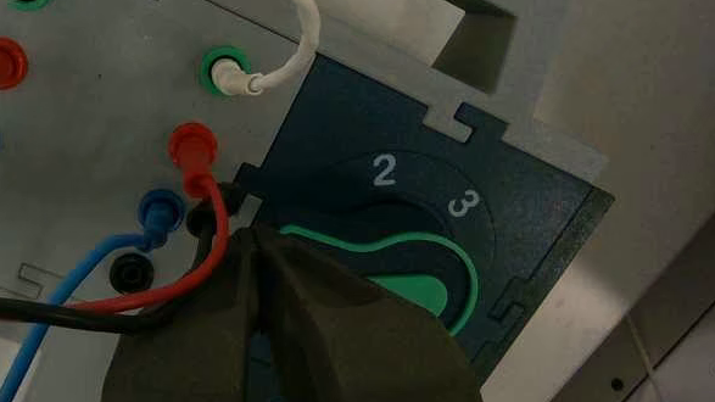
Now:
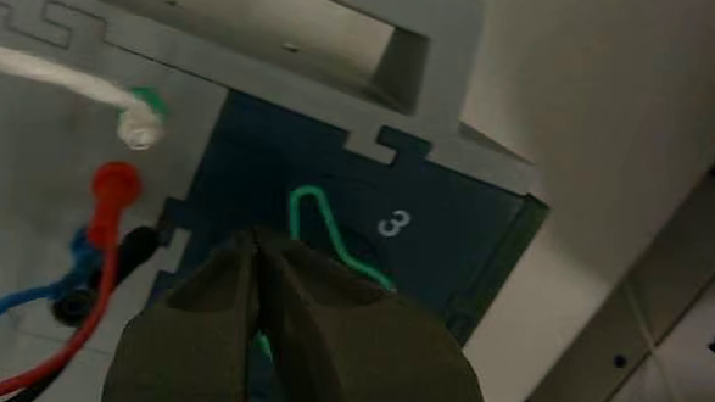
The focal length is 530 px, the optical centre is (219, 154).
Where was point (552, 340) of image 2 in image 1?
[569, 352]
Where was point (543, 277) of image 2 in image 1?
[566, 286]
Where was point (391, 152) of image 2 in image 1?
[467, 130]
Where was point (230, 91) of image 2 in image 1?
[317, 56]
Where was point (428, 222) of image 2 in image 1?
[496, 204]
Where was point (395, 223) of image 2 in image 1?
[464, 203]
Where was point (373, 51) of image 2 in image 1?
[420, 48]
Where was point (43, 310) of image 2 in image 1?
[101, 275]
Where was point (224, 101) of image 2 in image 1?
[310, 66]
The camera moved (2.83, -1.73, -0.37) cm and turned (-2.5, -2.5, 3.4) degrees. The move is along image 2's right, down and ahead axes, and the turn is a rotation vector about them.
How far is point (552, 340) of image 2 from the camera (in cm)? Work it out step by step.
Same point in image 1: (569, 352)
Lens distortion: small
With the camera's turn undone = (569, 352) rotated by (2.5, 2.5, -3.4) degrees = (609, 310)
Parallax in x = 609 - 552 = 57 px
Pixels from centre = 609 - 219 = 390 px
Depth = (focal length × move right - pixels from centre × move ahead) / parallax = (530 × 2.83 - 390 × (-0.37)) / 57 = (1499.9 - (-144.3)) / 57 = 1644.2 / 57 = 28.8 cm
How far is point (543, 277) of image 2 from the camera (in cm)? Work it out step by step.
Same point in image 1: (566, 286)
Lens distortion: small
With the camera's turn undone = (566, 286) rotated by (2.5, 2.5, -3.4) degrees = (603, 243)
Parallax in x = 603 - 543 = 60 px
Pixels from centre = 603 - 219 = 384 px
Depth = (focal length × move right - pixels from centre × move ahead) / parallax = (530 × 2.83 - 384 × (-0.37)) / 60 = (1499.9 - (-142.08)) / 60 = 1641.98 / 60 = 27.4 cm
